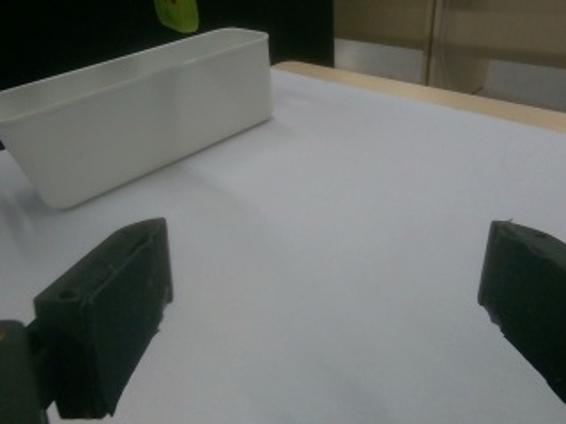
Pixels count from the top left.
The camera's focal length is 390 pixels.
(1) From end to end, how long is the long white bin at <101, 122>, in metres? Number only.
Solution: 0.255
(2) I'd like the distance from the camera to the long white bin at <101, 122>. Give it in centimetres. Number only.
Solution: 33.6
